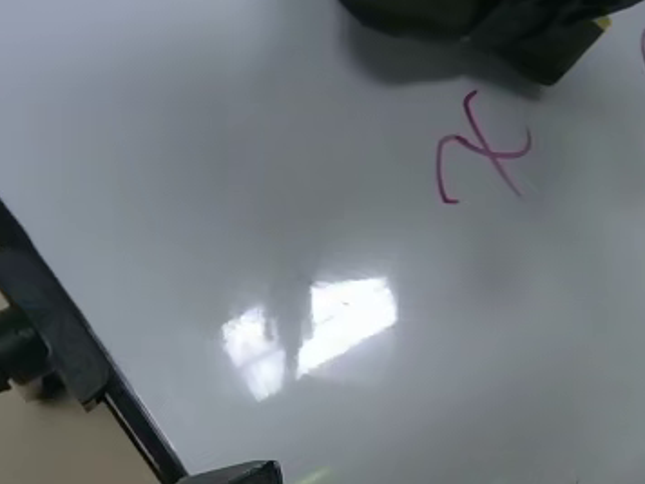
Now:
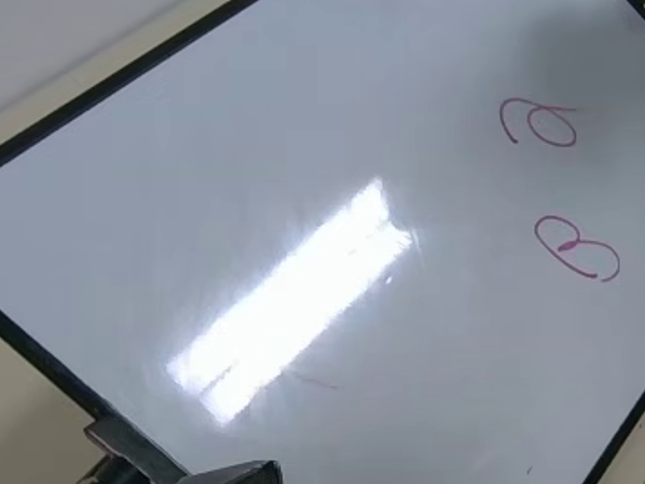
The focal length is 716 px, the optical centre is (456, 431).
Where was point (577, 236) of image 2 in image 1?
out of view
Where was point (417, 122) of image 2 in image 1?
hidden
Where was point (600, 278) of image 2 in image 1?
out of view
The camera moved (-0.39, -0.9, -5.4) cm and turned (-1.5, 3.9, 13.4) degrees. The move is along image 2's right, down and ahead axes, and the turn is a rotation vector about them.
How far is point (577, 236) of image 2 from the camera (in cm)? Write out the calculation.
Same point in image 1: out of view, so can't triangulate
Depth ≈ 24.9 cm
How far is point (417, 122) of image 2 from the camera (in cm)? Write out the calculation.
Same point in image 1: hidden, so can't triangulate
Depth ≈ 23.1 cm
